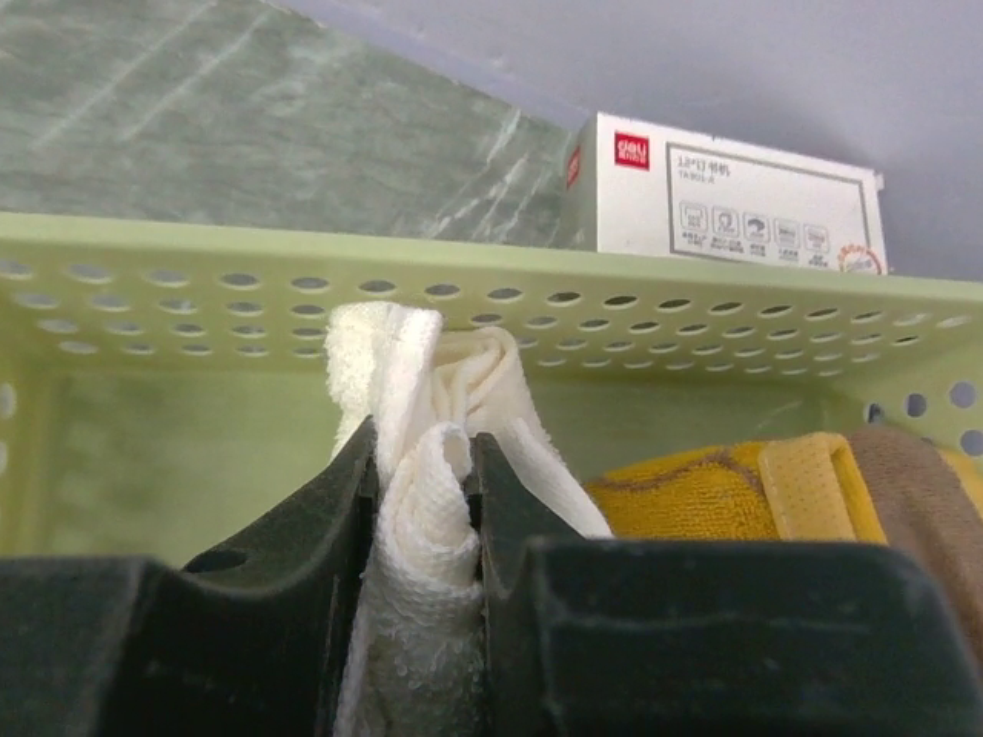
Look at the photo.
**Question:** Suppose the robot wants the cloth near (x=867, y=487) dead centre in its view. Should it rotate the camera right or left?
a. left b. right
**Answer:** b

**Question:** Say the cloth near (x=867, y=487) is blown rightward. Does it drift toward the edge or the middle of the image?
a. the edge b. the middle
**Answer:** a

